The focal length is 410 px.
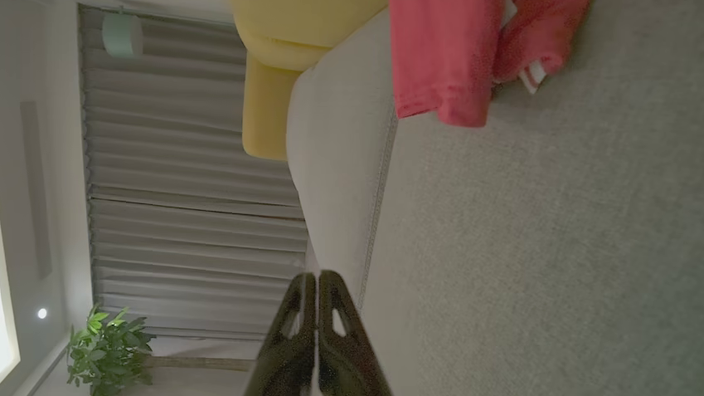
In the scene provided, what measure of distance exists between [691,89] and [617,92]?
0.084 feet

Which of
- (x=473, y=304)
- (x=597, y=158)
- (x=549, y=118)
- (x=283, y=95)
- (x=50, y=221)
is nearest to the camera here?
(x=597, y=158)

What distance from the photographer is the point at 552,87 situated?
0.19 metres

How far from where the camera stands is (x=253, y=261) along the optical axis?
3.97m

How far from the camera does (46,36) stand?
10.467 ft

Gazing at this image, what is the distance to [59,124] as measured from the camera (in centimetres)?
333.9

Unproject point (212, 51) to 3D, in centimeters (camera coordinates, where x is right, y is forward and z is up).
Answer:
(-117.6, 351.6, 122.9)

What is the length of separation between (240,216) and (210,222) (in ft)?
0.98

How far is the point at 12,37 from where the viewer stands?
2814 mm

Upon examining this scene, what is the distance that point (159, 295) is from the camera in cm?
387.6

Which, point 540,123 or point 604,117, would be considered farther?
point 540,123

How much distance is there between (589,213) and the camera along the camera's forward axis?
0.16 m

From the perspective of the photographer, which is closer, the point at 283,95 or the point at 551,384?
the point at 551,384

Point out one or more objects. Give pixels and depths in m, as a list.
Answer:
- garment [468, 5]: 0.182 m

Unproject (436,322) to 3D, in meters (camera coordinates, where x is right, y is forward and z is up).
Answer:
(0.052, 0.249, -0.076)

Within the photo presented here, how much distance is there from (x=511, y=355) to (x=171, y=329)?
4445 mm

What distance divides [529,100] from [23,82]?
3896 millimetres

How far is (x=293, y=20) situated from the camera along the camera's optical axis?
1093 millimetres
